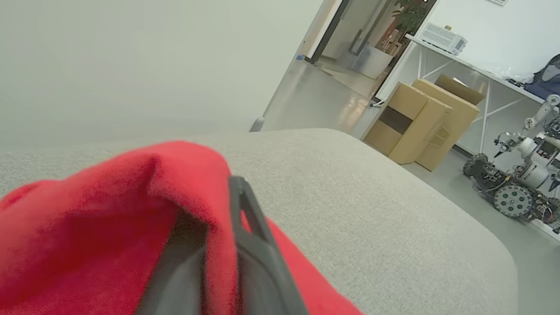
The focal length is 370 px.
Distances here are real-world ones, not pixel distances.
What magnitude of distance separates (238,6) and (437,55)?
299.2 centimetres

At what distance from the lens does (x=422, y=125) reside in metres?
2.47

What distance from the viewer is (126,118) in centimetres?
73.8

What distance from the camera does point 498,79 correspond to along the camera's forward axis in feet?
10.20

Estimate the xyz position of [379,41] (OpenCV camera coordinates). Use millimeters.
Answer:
(1155, -1378, 4614)

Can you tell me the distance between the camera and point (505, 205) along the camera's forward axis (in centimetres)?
297.7

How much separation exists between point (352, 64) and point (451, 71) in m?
1.48

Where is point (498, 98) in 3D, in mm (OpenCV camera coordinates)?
(1720, -474, 3265)

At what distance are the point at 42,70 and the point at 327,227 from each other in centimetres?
50.2

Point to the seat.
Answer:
(400,222)

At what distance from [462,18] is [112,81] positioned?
3378 mm

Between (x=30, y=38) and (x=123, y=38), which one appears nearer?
(x=30, y=38)

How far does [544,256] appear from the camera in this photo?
2.68 meters

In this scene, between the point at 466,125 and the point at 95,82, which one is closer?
the point at 95,82

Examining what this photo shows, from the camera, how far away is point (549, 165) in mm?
2994

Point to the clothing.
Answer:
(68, 275)

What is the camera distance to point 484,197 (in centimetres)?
306.1

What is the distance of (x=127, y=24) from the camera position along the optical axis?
60.7cm
